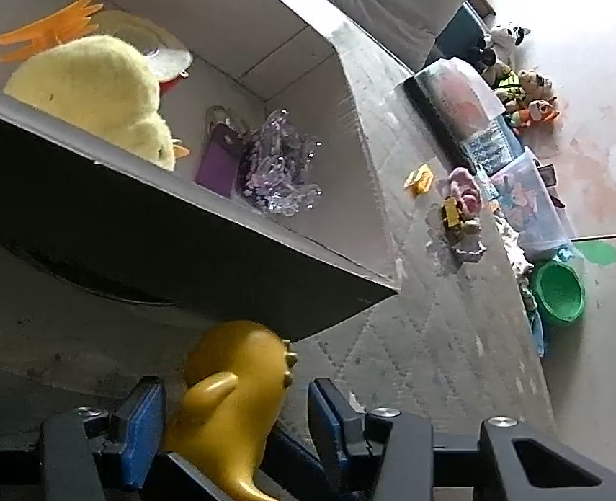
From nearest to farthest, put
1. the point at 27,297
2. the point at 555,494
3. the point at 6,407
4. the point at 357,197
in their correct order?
the point at 555,494 → the point at 6,407 → the point at 27,297 → the point at 357,197

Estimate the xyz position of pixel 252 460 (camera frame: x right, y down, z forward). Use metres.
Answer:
(-0.015, 0.062, 0.150)

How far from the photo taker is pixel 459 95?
2.371 ft

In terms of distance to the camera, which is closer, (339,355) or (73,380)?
(73,380)

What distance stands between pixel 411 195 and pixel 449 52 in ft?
6.865

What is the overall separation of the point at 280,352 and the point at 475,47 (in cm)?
252.6

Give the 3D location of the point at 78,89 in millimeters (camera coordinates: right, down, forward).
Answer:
(-81, -59, 175)

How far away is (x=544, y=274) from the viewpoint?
6.390ft

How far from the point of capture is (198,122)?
29.9 cm

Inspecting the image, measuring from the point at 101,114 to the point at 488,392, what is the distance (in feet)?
1.397

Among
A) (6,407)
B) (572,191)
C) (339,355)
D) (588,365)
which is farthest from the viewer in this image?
(572,191)

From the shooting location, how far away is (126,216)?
16.4 centimetres

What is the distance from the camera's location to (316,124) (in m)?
0.330

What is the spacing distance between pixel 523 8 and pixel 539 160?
2.889ft

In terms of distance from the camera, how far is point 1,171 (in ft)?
0.450

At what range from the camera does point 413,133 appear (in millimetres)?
628

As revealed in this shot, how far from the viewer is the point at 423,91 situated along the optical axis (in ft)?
2.351

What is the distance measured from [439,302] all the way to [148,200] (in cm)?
35.3

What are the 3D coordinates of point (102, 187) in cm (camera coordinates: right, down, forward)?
(-6.0, -1.9, 15.0)

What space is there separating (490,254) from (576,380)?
5.135 ft

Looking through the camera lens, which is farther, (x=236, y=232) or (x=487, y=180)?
(x=487, y=180)

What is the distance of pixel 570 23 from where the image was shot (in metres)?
2.250

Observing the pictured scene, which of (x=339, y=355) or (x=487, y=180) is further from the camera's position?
(x=487, y=180)
